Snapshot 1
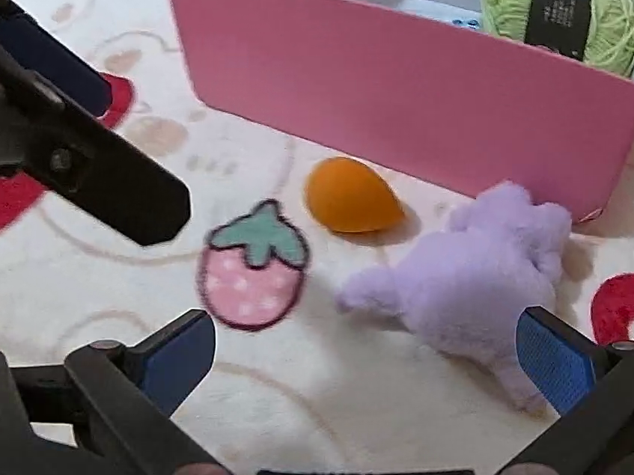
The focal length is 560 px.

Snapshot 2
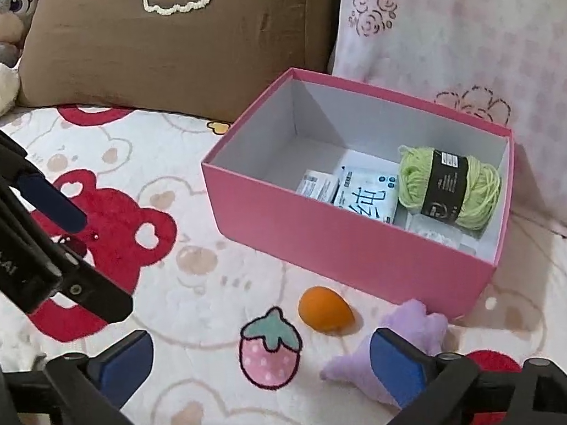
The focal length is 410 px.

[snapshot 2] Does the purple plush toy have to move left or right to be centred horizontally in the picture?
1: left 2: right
1
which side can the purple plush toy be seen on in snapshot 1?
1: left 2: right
2
